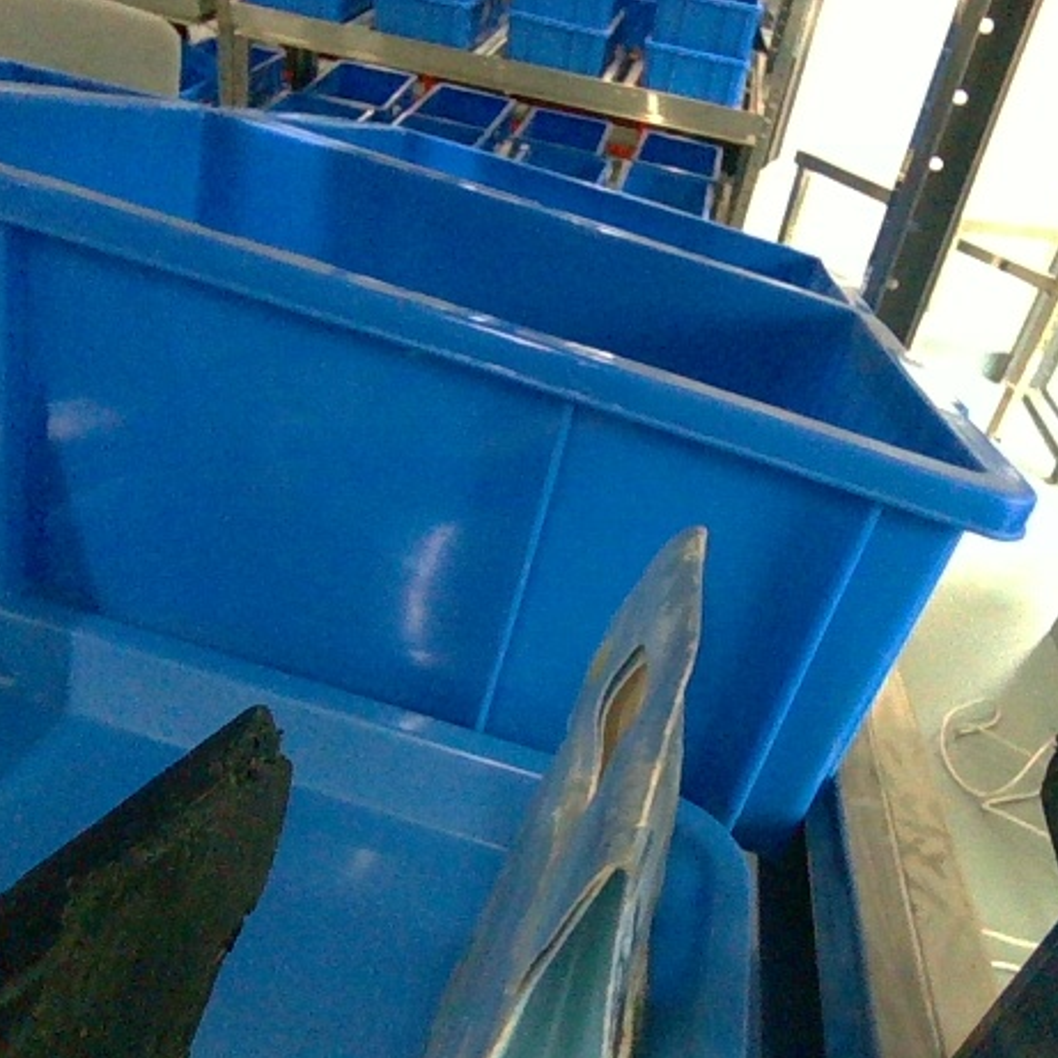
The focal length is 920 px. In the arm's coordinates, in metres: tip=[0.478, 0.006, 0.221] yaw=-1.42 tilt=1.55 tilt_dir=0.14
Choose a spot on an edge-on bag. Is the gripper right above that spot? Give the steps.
Edge-on bag: at (602, 859)
Spot straight below the gripper: (582, 997)
Error right in the picture ≈ 0.000 m
Error up in the picture ≈ 0.012 m
Picture right, in the arm's axes = (cos(yaw), sin(yaw)) = (cos(-1.42), sin(-1.42)) = (0.150, -0.989)
Picture up, in the arm's axes = (-sin(yaw), cos(yaw)) = (0.989, 0.150)
Move = error right × picture right + error up × picture up = 0.000 × (0.150, -0.989) + 0.012 × (0.989, 0.150) = (0.012, 0.002) m
Target = tip + move = (0.478, 0.006) + (0.012, 0.002) = (0.490, 0.008) m
Distance to move = √(0.012² + 0.002²) = 0.012 m
Lined up (within 0.02 m)? 0.012 < 0.02, so yes
